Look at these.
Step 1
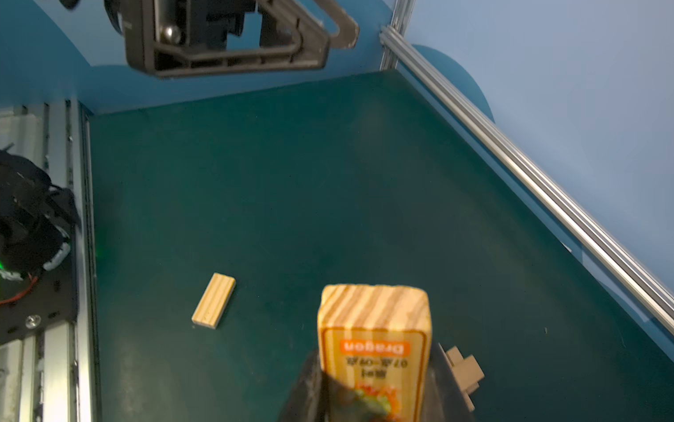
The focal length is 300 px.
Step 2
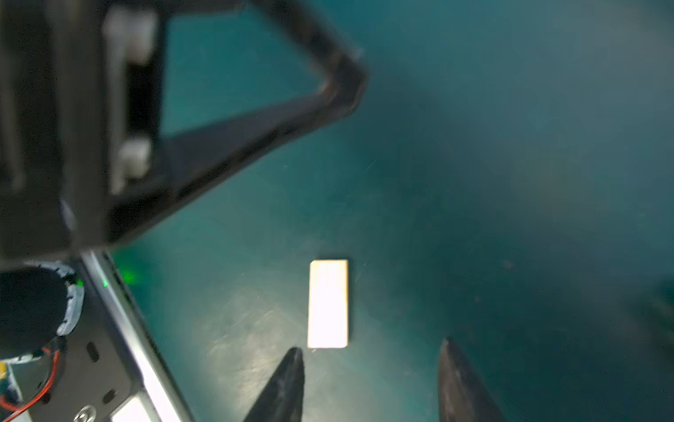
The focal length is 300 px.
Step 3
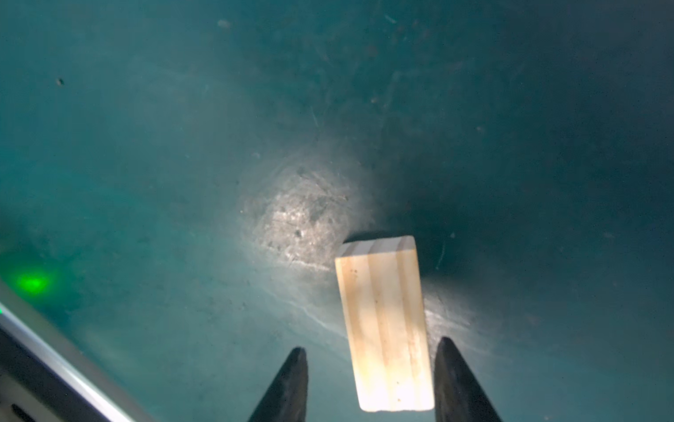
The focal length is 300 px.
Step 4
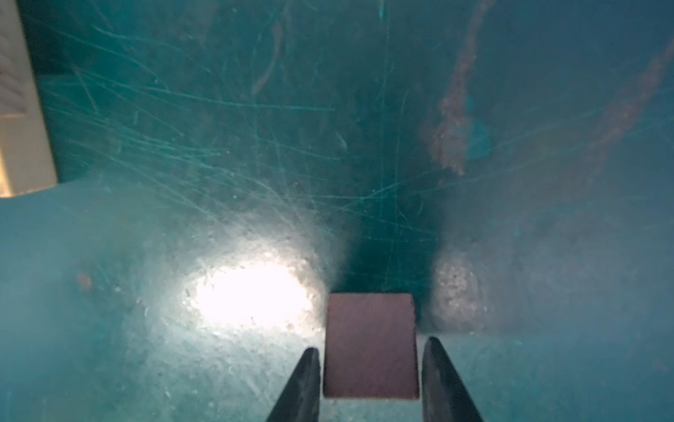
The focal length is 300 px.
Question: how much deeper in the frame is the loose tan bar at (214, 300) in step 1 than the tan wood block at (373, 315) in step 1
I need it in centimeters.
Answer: 32.7 centimeters

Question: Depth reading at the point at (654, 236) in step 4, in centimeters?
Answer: 8.7 centimeters

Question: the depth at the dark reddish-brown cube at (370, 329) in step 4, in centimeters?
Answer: 9.5 centimeters

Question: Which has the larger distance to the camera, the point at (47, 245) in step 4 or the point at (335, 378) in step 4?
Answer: The point at (47, 245) in step 4

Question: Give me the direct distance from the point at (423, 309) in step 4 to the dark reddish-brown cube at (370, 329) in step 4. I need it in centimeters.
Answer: 2.2 centimeters

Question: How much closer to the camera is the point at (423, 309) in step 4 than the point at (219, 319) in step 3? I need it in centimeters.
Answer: 3.8 centimeters

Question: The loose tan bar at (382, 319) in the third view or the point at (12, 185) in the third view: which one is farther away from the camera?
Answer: The point at (12, 185) in the third view

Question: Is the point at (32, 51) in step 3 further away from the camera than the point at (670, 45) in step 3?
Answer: Yes

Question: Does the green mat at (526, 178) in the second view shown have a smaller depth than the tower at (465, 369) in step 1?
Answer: Yes

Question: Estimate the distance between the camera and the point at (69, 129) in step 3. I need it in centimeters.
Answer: 13.4 centimeters

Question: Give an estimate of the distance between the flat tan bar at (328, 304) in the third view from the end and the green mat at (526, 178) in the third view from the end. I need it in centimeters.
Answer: 20.6 centimeters

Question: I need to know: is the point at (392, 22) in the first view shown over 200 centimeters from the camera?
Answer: No

